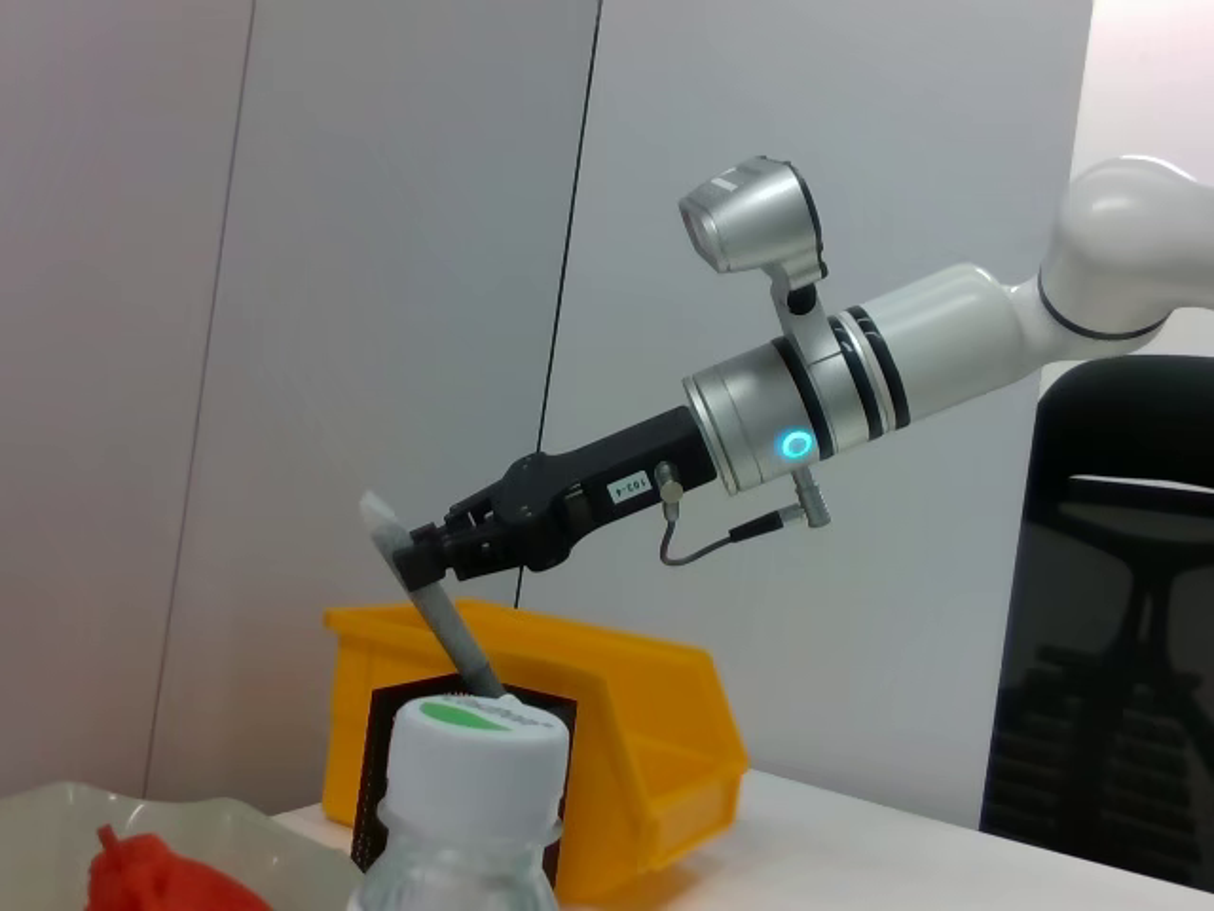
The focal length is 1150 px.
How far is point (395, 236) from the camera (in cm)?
78.1
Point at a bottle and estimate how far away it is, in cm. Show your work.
Pixel: (469, 805)
Opposite edges: (384, 800), (556, 813)
Size in the image = sqrt((556 - 384)^2 + (813 - 800)^2) = 172 px
True size: about 3.0 cm
Distance from the camera = focal length * true size / size in the image = 1150 * 3.0 / 172 = 20.1 cm
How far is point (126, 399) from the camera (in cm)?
59.8
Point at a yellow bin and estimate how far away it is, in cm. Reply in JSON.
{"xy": [659, 758], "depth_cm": 68.3}
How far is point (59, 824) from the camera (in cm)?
47.5
